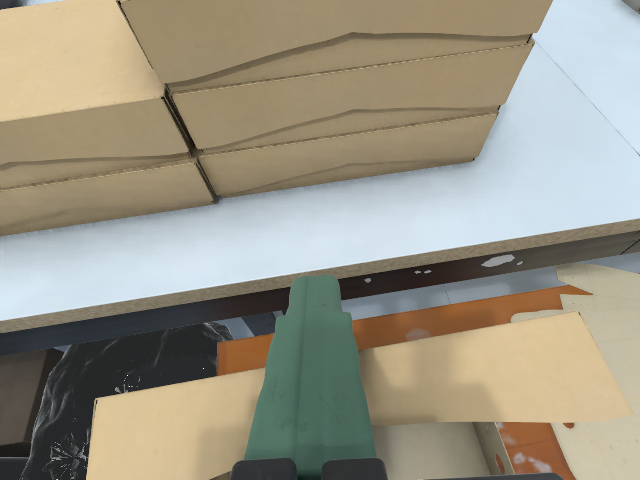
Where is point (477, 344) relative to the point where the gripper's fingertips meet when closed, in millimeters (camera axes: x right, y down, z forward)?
(62, 15, -34)

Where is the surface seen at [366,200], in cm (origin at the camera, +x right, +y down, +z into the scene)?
(3.2, -2.7, 24.1)

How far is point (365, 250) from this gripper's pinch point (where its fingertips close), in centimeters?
6.4

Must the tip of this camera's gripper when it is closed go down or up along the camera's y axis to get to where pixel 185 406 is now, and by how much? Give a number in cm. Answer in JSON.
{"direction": "down", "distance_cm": 3.6}

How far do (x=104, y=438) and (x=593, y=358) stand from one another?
17.9 cm

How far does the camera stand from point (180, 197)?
234mm

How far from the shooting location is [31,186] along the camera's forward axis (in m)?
0.208

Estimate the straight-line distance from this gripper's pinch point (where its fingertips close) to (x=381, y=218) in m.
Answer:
0.087

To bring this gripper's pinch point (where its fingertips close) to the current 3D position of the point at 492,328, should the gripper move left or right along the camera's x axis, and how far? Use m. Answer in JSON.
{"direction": "right", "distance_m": 0.069}

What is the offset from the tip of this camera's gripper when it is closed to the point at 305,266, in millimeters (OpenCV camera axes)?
(-7, -8, 50)

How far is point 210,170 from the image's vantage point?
0.223m

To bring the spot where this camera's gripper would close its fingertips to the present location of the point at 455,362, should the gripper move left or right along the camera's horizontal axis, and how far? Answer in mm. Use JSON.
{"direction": "right", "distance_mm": 52}

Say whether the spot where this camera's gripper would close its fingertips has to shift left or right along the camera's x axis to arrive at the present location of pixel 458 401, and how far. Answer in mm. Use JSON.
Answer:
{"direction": "right", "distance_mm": 51}

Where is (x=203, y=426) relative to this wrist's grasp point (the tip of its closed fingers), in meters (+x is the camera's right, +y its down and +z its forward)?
(-0.039, 0.042, -0.043)

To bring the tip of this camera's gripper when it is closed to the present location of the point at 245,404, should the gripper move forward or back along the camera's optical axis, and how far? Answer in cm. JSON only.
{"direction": "back", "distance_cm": 4.0}

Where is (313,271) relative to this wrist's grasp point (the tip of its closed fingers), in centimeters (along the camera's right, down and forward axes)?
(-0.2, -0.5, 4.9)

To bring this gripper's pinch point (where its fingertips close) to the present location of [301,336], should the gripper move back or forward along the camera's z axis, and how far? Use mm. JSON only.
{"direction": "back", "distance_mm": 53}

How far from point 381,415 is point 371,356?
20 millimetres

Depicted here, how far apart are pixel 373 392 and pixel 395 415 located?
0.034 ft

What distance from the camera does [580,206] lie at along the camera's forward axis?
0.227m
